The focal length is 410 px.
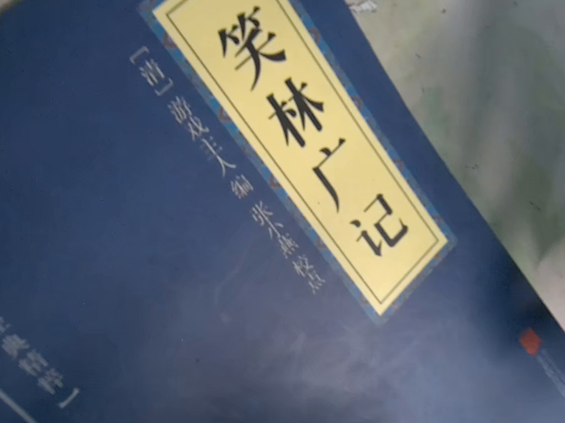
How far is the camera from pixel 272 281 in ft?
0.37

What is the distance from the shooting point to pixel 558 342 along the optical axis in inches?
6.03

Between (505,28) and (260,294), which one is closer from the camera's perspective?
(260,294)

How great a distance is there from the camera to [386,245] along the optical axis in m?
0.13

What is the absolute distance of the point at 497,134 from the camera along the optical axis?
0.17 metres

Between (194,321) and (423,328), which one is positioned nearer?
(194,321)

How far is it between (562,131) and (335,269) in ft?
0.42

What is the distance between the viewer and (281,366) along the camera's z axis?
11.0cm

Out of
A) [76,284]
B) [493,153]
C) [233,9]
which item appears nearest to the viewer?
[76,284]

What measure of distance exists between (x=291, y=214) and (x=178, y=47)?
0.05 meters

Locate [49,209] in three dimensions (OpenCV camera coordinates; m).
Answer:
(-0.055, 0.000, 0.096)

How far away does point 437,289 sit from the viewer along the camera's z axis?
5.31 inches

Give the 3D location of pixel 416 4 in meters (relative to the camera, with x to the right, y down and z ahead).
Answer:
(0.046, -0.065, 0.159)

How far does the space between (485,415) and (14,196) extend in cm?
15.3

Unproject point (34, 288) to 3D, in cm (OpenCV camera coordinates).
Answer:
(-5.8, 1.7, 9.1)

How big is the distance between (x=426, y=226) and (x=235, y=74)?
75 mm

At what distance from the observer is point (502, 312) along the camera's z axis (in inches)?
5.68

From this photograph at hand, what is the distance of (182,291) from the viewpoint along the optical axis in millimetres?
104

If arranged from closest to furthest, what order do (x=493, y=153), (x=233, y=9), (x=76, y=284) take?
1. (x=76, y=284)
2. (x=233, y=9)
3. (x=493, y=153)

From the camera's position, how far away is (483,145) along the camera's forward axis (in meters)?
0.16

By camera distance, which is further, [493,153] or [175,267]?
[493,153]

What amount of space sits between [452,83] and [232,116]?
89 millimetres
